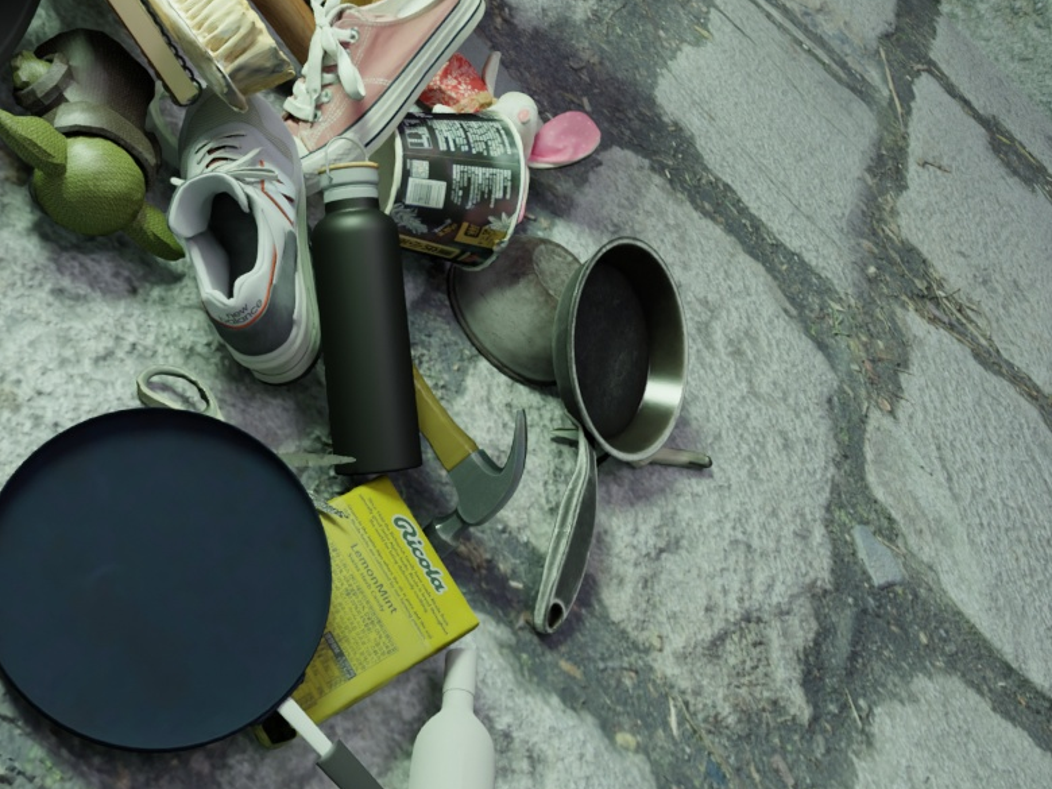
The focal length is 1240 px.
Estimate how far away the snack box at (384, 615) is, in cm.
77.8
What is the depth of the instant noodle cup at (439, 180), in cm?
102.1
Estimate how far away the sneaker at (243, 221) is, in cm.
85.0
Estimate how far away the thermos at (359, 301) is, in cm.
85.3
